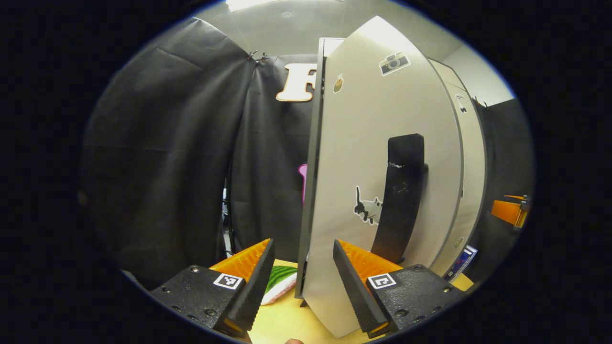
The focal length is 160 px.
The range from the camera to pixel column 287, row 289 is 0.410 m.
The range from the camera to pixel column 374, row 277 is 0.063 m.
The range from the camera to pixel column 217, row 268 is 0.074 m.
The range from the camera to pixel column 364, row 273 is 0.078 m.
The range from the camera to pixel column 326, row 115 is 0.283 m.
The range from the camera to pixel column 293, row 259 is 0.710 m.
